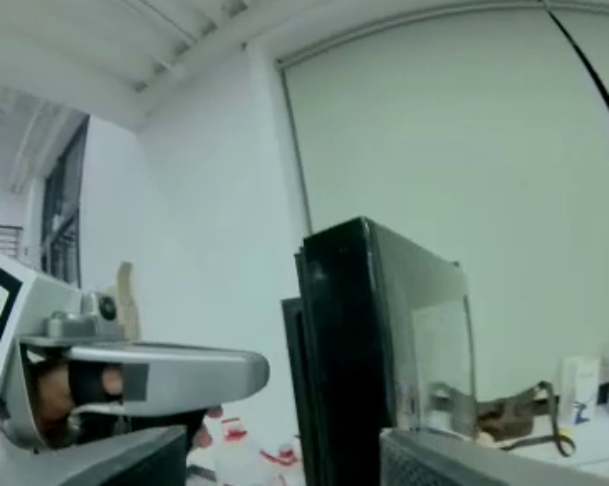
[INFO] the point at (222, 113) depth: 1544 millimeters
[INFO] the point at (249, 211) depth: 1334 millimeters
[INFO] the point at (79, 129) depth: 3552 millimeters
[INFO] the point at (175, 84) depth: 1742 millimeters
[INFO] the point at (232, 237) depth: 1361 millimeters
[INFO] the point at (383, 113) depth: 1299 millimeters
